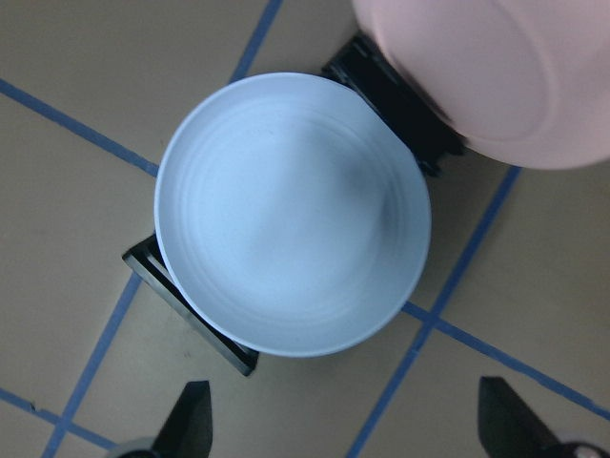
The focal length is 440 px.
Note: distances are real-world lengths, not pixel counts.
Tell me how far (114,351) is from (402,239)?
0.265 meters

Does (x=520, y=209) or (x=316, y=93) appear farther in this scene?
(x=520, y=209)

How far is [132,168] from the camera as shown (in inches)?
14.30

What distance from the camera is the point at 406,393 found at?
0.408 metres

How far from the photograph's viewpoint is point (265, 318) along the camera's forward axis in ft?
1.129

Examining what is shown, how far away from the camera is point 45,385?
1.270ft

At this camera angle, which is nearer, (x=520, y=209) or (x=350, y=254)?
(x=350, y=254)

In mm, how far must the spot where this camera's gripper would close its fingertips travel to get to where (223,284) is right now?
199

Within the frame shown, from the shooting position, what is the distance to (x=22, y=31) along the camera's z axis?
344mm

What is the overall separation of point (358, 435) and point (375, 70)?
31.9 cm

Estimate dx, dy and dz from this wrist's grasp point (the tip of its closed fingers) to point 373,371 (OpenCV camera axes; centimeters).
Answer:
(4.7, 7.1, 24.2)

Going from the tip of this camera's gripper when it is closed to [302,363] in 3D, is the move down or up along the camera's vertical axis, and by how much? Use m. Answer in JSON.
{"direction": "down", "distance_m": 0.061}

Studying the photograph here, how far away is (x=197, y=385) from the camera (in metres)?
0.141

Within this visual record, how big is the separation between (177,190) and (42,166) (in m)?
0.131

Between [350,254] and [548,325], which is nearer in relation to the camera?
[350,254]

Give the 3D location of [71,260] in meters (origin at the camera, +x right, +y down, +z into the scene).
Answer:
(-0.199, 0.025, 0.372)

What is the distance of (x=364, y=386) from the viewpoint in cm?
40.4

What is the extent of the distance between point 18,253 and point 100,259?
67 millimetres

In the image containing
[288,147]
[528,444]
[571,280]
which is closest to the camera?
[528,444]

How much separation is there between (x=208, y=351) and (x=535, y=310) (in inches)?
11.72

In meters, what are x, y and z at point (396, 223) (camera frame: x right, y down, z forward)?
(0.070, -0.006, 0.348)

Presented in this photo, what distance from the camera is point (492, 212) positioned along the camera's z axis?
0.388 m

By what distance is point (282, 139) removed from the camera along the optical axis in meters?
0.346

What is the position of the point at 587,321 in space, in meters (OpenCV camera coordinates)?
(0.259, 0.083, 0.408)

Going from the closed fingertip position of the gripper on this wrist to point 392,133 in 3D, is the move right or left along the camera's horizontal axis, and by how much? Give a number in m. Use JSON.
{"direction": "right", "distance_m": 0.049}

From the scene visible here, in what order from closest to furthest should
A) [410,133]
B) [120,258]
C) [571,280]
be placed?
[410,133], [120,258], [571,280]

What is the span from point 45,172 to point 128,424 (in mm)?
230
